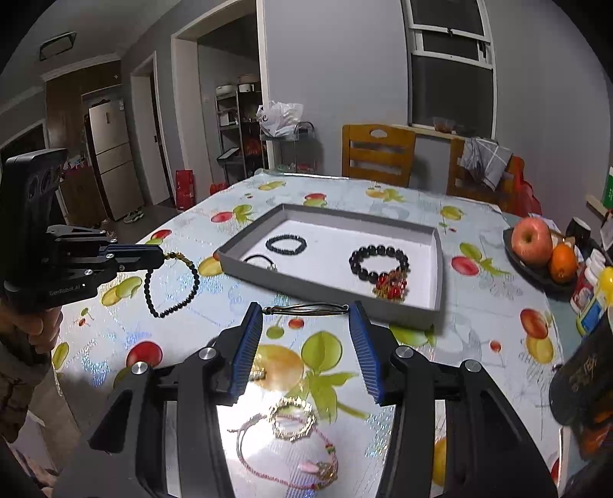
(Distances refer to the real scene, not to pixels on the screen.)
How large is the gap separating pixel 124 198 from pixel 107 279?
11.864 ft

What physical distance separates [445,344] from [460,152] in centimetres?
110.4

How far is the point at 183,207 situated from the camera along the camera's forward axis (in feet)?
7.462

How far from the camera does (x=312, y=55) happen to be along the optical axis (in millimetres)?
1078

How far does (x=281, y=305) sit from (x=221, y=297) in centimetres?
8.2

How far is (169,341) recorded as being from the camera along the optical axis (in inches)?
9.17

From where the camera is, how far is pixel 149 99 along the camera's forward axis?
2.285 meters

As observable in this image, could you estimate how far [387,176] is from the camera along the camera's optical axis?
46.45 inches

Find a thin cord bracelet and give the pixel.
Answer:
(306,307)

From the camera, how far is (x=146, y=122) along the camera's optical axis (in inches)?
95.00

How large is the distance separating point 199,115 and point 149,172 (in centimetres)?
134.0

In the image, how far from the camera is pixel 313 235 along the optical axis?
1.357 feet

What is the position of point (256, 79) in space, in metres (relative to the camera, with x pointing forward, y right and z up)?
(2.141, -0.541, 1.968)

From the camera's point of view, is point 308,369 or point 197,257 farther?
point 197,257

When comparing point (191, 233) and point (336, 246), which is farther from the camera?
point (191, 233)

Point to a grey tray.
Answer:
(326, 285)

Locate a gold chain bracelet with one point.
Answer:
(292,421)

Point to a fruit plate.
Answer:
(536, 273)

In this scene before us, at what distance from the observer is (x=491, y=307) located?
240mm

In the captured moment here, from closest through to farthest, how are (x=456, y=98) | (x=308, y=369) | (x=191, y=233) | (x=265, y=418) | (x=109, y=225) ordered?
1. (x=265, y=418)
2. (x=308, y=369)
3. (x=191, y=233)
4. (x=456, y=98)
5. (x=109, y=225)

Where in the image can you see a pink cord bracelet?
(287, 456)

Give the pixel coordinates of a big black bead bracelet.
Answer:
(379, 261)

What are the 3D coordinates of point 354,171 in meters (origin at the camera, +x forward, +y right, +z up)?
(1.282, 0.290, 0.459)
